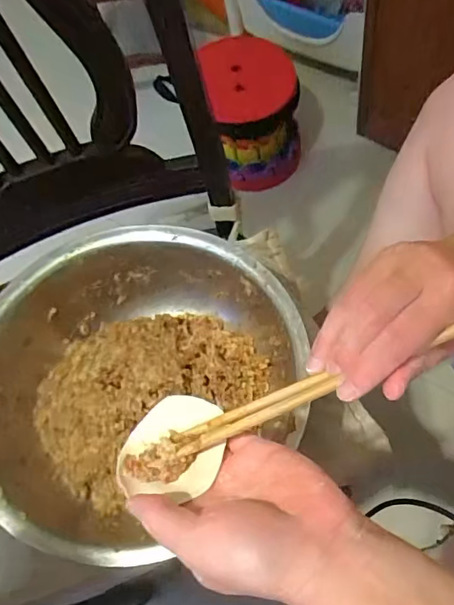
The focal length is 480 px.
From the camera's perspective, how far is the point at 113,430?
51.1 cm

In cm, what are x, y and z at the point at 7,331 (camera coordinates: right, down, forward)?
(-21.7, 4.0, 55.5)

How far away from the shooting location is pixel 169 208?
2.351 ft

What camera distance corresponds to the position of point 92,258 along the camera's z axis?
57.4 centimetres

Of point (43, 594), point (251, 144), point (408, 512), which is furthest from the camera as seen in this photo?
point (251, 144)

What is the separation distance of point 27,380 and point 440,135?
1.681 feet

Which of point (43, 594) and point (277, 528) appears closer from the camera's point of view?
point (277, 528)

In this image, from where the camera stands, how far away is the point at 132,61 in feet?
4.349

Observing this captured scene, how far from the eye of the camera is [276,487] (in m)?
0.253

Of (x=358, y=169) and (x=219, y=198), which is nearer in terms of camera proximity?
(x=219, y=198)

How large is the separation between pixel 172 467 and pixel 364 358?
13.7 centimetres

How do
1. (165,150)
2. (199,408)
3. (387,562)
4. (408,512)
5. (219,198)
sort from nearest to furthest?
(387,562) < (199,408) < (219,198) < (408,512) < (165,150)

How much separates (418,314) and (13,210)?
1.735 feet

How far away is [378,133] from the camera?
1250 millimetres

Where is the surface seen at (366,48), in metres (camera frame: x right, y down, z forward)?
(0.313, -0.526, 1.075)

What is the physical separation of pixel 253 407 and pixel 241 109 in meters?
0.894

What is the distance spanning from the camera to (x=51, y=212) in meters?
0.650

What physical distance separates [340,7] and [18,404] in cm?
119.7

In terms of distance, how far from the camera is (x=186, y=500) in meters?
0.279

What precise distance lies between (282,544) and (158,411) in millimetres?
142

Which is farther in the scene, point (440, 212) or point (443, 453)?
point (443, 453)

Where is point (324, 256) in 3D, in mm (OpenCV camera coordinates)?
(271, -110, 1269)

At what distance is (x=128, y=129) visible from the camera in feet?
1.980
